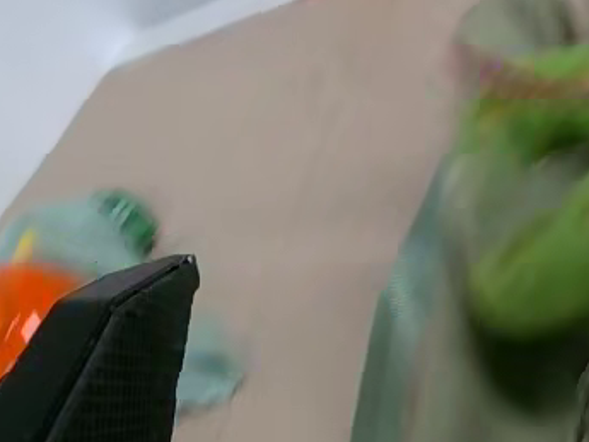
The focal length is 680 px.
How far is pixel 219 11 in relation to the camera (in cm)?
80.2

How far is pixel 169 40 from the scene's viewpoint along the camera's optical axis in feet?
2.693

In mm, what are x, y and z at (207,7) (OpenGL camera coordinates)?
(-102, 257, -831)

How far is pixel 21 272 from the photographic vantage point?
391mm

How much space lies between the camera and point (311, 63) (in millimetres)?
575

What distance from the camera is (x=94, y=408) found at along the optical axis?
7.0 cm

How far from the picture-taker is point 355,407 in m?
0.297

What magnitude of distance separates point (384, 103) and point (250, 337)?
194 millimetres

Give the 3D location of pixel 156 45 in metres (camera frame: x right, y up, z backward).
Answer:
(-0.162, 0.210, -0.830)

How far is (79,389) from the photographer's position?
68 millimetres

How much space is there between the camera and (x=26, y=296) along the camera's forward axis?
37.7 cm

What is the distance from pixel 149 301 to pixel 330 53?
511 mm

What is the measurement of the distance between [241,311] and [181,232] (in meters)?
0.114

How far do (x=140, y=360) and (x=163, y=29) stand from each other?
82.8 cm

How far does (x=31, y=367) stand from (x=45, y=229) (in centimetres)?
40.2

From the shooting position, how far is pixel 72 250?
0.435 m

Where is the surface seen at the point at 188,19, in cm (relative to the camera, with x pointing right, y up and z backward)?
(-12.5, 24.3, -83.7)
